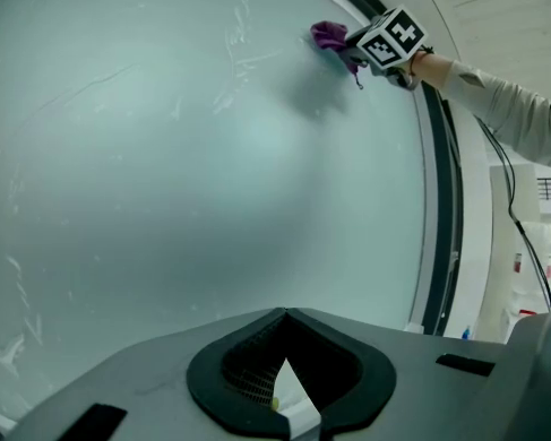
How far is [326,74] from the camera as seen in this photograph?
0.273 m

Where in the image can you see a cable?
(523, 235)

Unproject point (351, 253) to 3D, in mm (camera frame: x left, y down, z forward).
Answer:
(-144, 63, 304)

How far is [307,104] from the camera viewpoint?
0.247m

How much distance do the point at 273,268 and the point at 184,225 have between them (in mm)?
121

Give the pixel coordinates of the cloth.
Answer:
(328, 33)

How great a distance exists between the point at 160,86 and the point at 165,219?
0.154 m

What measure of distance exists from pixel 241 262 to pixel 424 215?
2.553 feet

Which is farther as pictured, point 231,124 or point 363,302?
point 363,302

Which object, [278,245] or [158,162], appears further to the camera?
[278,245]

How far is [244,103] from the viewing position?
196 millimetres

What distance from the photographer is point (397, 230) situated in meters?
0.423

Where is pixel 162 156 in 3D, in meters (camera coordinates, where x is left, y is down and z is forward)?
(0.118, -0.067, 0.154)

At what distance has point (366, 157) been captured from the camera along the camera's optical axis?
0.330m

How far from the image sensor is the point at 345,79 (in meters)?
0.304

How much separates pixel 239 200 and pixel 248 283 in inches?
4.01

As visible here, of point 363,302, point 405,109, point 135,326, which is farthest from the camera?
point 405,109

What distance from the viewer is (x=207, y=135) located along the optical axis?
17.6cm

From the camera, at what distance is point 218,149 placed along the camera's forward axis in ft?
0.602
